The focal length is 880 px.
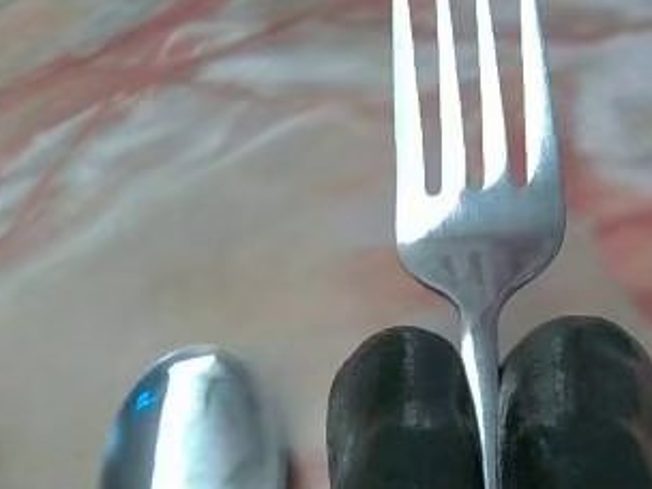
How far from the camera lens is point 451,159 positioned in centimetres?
12.4

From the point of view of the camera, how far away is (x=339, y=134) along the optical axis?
293mm

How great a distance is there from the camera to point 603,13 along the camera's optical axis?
314 millimetres

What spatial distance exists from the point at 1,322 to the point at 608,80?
0.654 feet

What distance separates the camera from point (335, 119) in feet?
0.984

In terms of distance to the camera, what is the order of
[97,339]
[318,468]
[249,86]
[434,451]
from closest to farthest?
[434,451]
[318,468]
[97,339]
[249,86]

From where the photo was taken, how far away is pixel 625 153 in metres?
0.252

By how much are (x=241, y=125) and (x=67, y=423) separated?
128mm

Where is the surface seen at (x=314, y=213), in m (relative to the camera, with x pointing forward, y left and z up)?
(0.264, 0.003, 0.009)

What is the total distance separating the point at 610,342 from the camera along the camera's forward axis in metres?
0.091

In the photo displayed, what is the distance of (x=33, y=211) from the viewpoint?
30.1 centimetres

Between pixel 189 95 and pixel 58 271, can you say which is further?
pixel 189 95

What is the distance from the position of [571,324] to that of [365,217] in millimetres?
165

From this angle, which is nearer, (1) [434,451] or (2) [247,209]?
(1) [434,451]

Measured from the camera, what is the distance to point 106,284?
0.262 metres

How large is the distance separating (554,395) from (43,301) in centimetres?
20.8

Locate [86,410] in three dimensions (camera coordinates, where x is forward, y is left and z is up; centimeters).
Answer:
(22.5, 6.0, -4.2)

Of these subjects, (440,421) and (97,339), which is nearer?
(440,421)

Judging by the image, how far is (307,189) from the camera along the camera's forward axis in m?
0.274

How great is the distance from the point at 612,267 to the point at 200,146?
0.149 m

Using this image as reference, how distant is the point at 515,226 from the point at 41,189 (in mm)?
229

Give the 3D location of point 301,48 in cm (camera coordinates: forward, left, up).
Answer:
(34.4, 0.9, 7.3)

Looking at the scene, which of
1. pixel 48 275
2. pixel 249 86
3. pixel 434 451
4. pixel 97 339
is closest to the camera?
pixel 434 451
